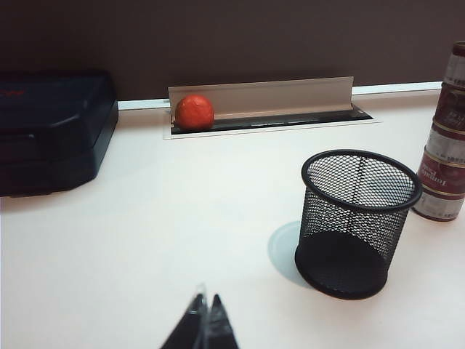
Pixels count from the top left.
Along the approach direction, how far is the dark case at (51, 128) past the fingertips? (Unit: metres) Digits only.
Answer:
0.293
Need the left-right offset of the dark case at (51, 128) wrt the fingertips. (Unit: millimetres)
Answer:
209 to the left
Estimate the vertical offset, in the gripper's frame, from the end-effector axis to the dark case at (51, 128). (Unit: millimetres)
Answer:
58 down
